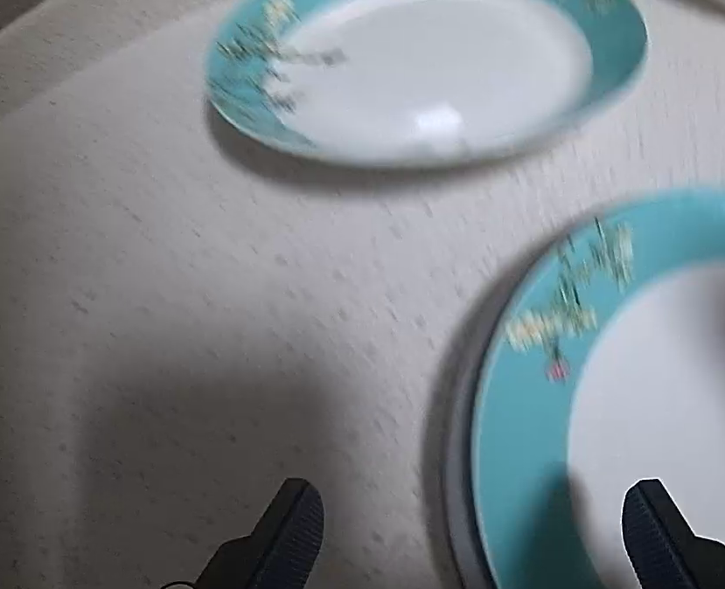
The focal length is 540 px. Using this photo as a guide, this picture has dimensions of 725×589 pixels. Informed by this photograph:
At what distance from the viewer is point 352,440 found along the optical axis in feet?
0.614

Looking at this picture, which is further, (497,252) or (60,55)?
(60,55)

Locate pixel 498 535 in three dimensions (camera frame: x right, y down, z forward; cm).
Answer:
(3.7, 6.8, 13.9)

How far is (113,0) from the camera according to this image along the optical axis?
1.093 ft

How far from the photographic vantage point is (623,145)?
0.244 m

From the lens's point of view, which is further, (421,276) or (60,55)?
(60,55)

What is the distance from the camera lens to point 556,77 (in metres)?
0.263

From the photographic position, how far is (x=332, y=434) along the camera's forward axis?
0.622 feet

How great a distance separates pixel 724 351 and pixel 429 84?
20.1 cm

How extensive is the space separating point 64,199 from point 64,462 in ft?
0.550

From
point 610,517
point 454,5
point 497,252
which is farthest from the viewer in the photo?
point 454,5

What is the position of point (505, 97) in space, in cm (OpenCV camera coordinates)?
(7.0, -10.5, 26.3)

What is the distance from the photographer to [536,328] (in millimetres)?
170

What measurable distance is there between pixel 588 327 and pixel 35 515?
0.794 feet

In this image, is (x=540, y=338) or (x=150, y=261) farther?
(x=150, y=261)

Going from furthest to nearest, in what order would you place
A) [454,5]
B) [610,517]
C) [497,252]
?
[454,5] → [497,252] → [610,517]

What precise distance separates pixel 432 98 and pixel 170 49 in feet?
0.688

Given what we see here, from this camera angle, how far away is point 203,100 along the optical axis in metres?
0.314

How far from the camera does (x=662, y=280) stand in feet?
0.609

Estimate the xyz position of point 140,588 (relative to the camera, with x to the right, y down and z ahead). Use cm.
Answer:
(-8.8, 10.3, 16.7)

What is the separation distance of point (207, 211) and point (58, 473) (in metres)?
0.142

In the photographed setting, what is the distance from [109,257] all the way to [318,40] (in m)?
0.177

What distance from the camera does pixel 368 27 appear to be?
313mm
